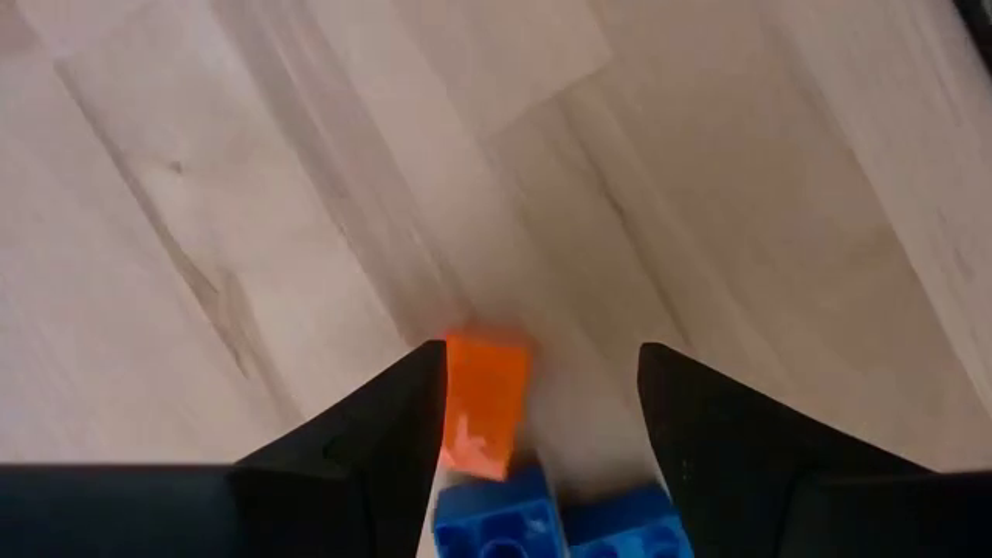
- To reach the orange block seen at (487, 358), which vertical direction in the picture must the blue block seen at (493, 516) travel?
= up
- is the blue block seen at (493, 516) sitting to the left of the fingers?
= yes
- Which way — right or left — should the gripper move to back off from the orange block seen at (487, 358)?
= right
